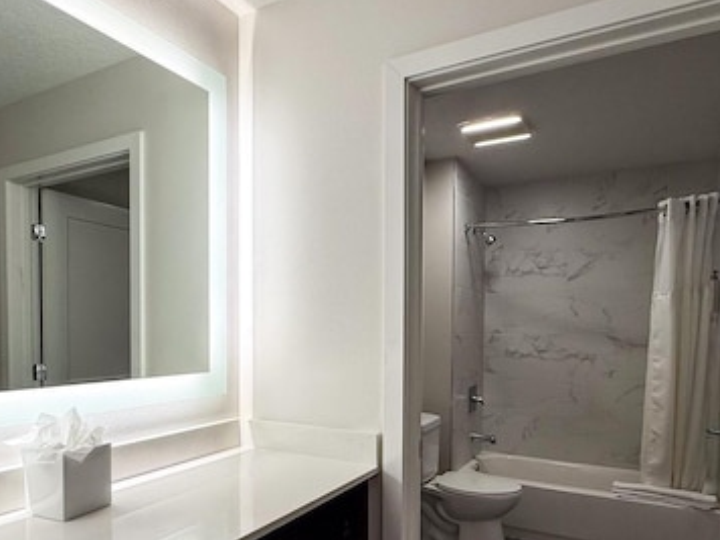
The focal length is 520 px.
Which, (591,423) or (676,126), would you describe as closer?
(676,126)

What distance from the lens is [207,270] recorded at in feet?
5.87

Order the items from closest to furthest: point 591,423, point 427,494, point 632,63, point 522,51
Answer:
point 522,51 → point 632,63 → point 427,494 → point 591,423

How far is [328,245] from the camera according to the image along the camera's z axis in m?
1.72

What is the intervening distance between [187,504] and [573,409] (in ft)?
10.0

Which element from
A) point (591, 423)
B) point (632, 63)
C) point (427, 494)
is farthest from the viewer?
point (591, 423)

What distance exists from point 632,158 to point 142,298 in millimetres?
3016

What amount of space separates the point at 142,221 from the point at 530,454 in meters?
3.07

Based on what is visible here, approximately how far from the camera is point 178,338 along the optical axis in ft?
5.50

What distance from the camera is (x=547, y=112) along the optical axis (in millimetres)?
2688

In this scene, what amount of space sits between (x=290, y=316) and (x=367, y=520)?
72 cm

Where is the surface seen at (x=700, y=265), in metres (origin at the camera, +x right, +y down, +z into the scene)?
(1.88, 0.01, 2.95)

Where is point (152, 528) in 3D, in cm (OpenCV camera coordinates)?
(-44, 55, 101)

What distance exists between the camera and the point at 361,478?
55.5 inches

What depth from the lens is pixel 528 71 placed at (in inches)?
61.6

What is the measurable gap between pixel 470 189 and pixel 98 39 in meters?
2.59

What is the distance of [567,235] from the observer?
12.1ft

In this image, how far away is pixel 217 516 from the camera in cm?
108

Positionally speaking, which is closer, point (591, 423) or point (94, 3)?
point (94, 3)

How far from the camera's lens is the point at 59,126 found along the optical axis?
147cm

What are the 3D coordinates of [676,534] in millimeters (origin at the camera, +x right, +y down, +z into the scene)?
(1653, 1395, 2559)

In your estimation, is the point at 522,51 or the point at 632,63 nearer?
the point at 522,51

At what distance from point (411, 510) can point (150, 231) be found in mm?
1231
